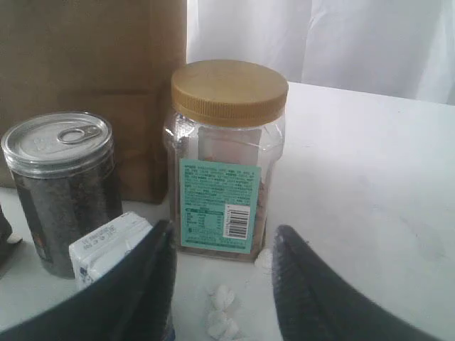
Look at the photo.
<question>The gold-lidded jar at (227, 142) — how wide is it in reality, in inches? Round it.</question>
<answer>Best guess: 3 in.</answer>
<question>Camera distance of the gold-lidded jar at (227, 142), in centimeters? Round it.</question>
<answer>Somewhere near 26 cm.</answer>
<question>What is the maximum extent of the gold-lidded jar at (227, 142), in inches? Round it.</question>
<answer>7 in, roughly.</answer>
